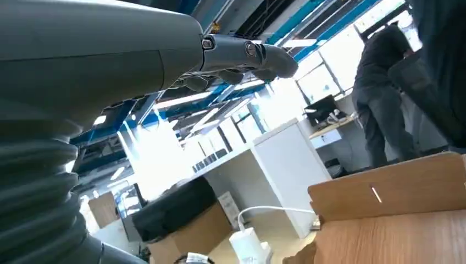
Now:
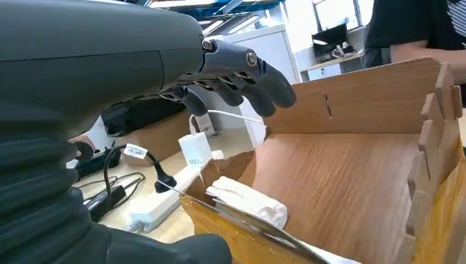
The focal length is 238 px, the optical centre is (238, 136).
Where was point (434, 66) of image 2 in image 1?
[457, 158]
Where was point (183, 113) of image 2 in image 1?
[213, 207]
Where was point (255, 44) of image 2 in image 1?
[278, 139]
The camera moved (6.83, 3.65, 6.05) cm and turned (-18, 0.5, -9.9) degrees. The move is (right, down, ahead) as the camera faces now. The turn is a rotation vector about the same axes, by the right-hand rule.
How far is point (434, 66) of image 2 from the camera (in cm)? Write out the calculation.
Same point in image 1: (457, 158)
Lens distortion: small
With the camera's turn undone = (457, 158) rotated by (18, -0.5, 9.9) degrees = (452, 120)
Shift in y = 120 - 66 = 54 px
Pixels from centre = 120 - 136 = -16 px
Depth = (focal length * move down - pixels from centre * move ahead) / shift = (238 * 3.65 - (-16) * 6.05) / 54 = (868.7 - (-96.8)) / 54 = 965.5 / 54 = 17.9 cm
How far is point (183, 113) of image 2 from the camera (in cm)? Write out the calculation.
Same point in image 1: (213, 207)
Lens distortion: small
With the camera's turn undone = (213, 207) rotated by (18, -0.5, 9.9) degrees = (207, 125)
Shift in x = 207 - 183 = 24 px
Pixels from centre = 207 - 238 = -31 px
Depth = (focal length * move right - pixels from centre * move ahead) / shift = (238 * 6.83 - (-31) * 6.05) / 24 = (1625.54 - (-187.55)) / 24 = 1813.09 / 24 = 75.5 cm
